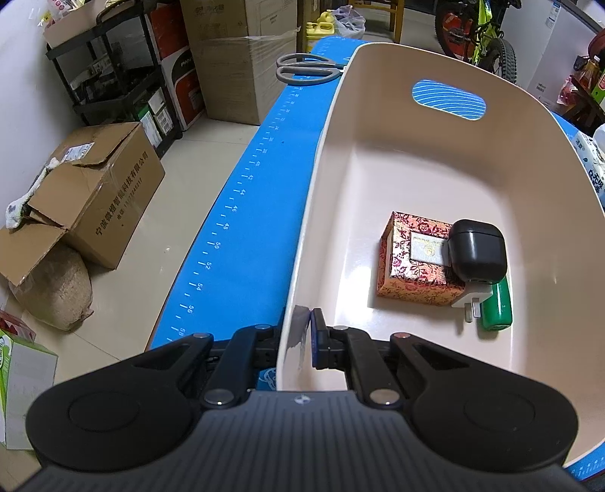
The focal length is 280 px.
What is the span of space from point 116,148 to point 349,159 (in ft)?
2.329

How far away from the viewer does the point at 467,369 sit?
6.2 centimetres

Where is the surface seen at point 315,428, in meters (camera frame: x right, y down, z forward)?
(0.002, 0.036, 0.048)

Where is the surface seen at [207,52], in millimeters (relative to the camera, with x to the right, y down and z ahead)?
(-331, -660, 743)

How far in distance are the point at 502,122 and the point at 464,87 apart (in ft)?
0.187

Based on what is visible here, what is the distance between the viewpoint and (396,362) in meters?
0.086

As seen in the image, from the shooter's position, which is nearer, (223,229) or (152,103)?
(223,229)

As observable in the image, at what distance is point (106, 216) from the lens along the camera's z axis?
24.85 inches

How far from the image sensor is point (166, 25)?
0.615 m

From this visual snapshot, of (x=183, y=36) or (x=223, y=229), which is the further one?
(x=183, y=36)

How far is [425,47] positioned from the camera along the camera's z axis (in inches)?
58.04

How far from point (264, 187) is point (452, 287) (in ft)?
0.618

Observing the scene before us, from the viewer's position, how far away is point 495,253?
0.164 m

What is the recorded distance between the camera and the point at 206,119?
1.024 metres

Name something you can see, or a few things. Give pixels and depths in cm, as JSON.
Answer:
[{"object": "red patterned box", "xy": [412, 261], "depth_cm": 18.5}, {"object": "beige plastic basket", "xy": [378, 159], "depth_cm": 28.3}, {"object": "black charger case", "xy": [478, 250], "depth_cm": 16.4}, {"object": "white plug", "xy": [471, 301], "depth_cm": 18.9}, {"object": "blue mat", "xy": [257, 197], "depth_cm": 25.9}, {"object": "green cylinder", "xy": [497, 303], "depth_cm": 18.7}]

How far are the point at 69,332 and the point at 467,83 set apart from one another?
1055 millimetres

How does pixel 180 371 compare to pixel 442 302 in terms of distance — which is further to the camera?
pixel 442 302

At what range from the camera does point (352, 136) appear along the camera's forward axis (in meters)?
0.265
